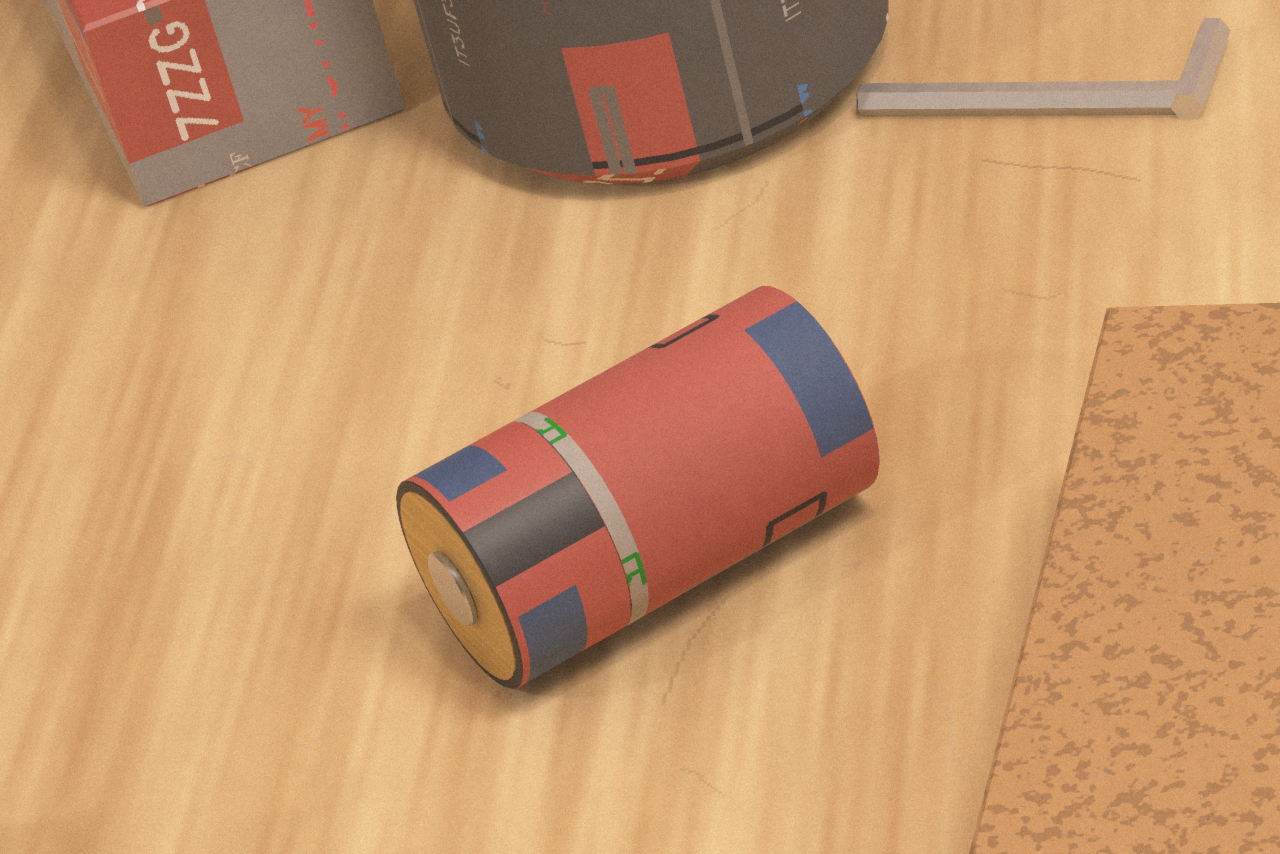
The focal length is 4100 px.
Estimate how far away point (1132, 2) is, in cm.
68.5
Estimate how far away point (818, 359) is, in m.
0.57
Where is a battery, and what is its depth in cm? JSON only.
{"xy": [638, 484], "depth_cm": 56.4}
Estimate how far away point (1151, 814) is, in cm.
47.7
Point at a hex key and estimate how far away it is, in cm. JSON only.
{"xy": [1059, 94], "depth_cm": 66.0}
